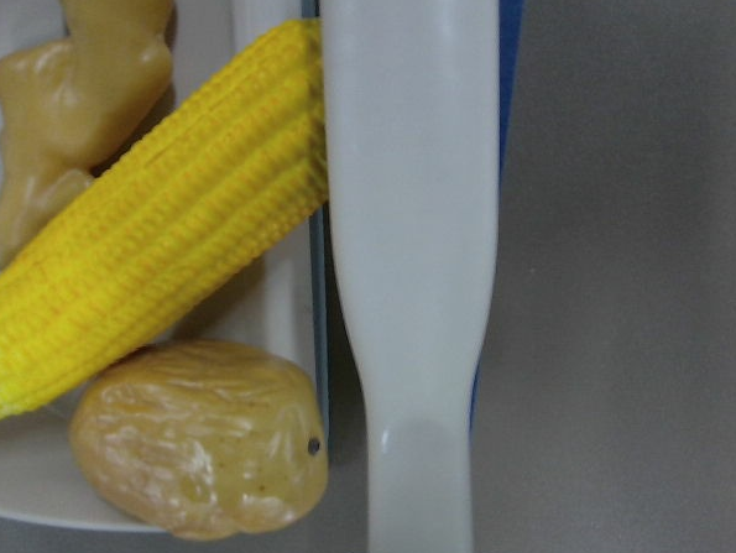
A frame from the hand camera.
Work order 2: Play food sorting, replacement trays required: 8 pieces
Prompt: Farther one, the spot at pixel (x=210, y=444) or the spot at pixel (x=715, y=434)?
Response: The spot at pixel (x=715, y=434).

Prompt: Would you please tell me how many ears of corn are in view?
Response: Just one

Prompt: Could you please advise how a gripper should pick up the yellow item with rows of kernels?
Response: Grip it gently across its narrow width, near the middle, so that it stays balanced.

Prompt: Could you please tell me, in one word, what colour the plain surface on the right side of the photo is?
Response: Gray

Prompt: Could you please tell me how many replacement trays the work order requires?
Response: 8 pieces

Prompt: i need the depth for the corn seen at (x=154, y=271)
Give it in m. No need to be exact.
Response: Around 0.17 m.

